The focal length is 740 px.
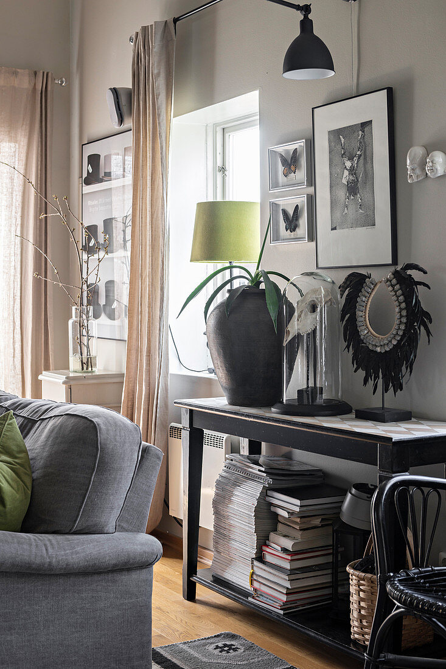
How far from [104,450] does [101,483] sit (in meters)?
0.09

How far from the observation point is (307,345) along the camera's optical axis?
2.56 m

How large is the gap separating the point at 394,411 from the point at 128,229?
2.23m

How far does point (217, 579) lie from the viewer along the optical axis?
113 inches

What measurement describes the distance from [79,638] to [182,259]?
232cm

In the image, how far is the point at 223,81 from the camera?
3357 millimetres

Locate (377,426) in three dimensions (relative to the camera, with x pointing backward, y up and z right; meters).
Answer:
(-2.21, -0.28, 0.46)

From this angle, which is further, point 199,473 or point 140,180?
point 140,180

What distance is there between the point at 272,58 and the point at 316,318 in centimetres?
120

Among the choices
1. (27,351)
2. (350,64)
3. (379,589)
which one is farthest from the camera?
(27,351)

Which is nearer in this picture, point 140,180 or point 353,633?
point 353,633

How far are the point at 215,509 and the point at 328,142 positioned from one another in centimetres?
147

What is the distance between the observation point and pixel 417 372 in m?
2.44

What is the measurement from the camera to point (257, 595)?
8.61ft

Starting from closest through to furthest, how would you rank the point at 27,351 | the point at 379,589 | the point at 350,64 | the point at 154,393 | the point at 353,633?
1. the point at 379,589
2. the point at 353,633
3. the point at 350,64
4. the point at 154,393
5. the point at 27,351

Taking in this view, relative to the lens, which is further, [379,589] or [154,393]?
[154,393]

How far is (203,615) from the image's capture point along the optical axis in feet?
9.18

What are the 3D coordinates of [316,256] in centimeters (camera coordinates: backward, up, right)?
(-282, 29, 36)

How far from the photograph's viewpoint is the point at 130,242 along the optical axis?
13.2 feet

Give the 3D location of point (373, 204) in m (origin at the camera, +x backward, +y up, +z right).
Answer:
(-2.57, 0.45, 0.52)

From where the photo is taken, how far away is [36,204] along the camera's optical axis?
15.1 feet

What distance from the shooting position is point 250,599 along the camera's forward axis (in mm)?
2621

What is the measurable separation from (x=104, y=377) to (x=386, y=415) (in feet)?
6.80
